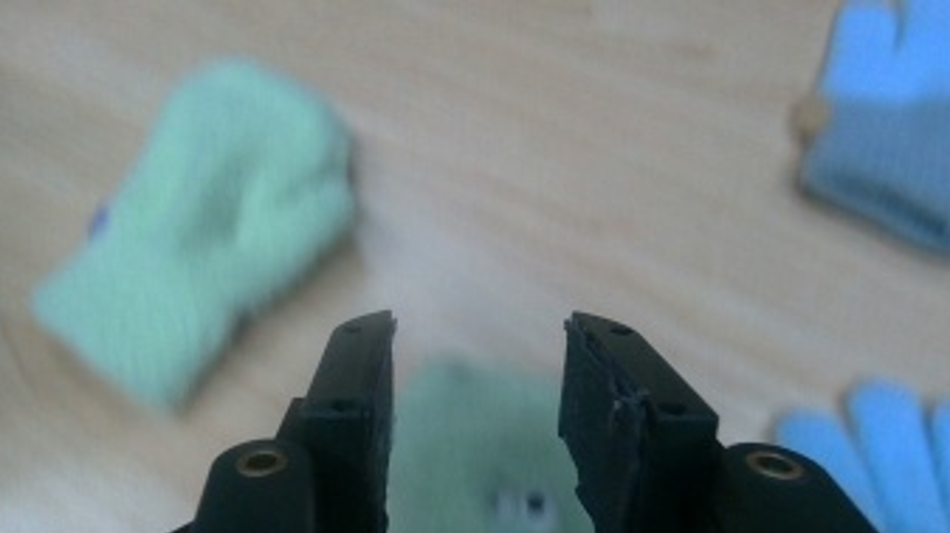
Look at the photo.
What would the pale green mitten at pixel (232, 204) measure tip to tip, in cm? 10.8 centimeters.
